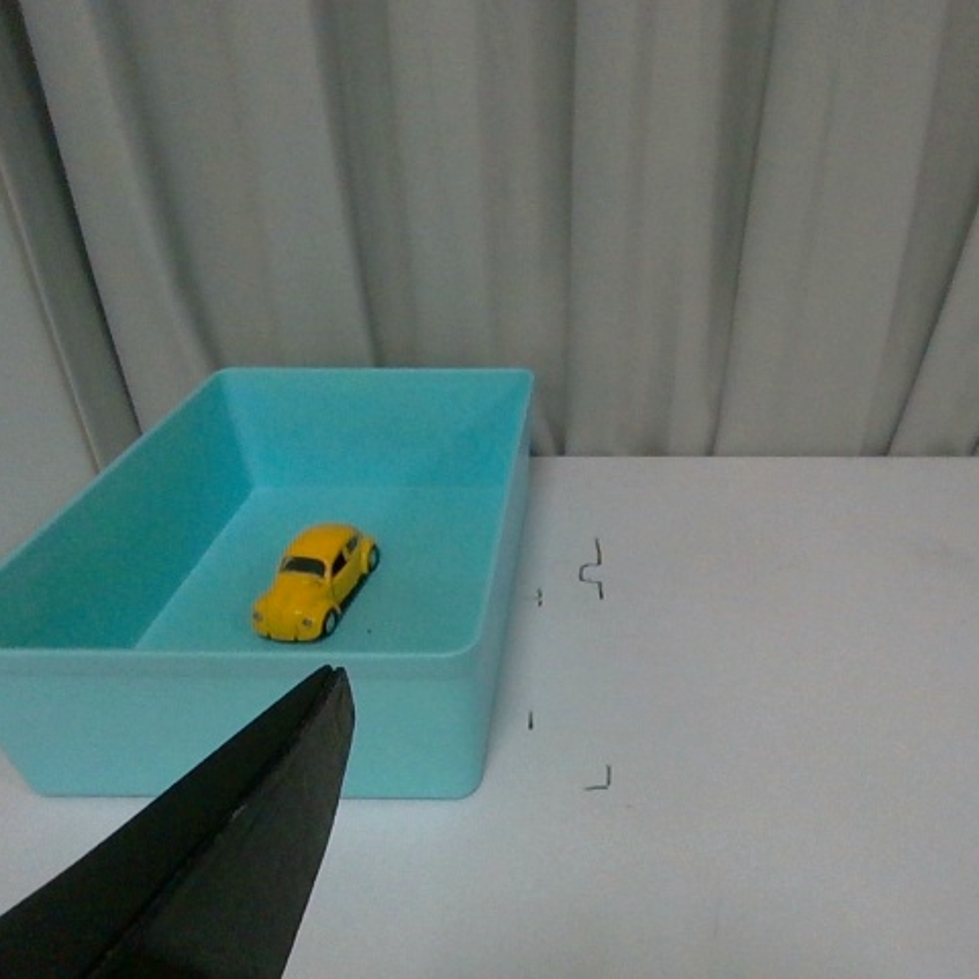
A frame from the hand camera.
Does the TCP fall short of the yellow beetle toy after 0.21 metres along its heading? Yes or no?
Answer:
Yes
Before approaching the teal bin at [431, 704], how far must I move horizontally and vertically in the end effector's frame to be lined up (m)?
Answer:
0.078 metres left / 0.177 metres down
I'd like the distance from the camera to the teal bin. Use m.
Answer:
0.343 metres
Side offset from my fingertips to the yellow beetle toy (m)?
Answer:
0.172 metres left
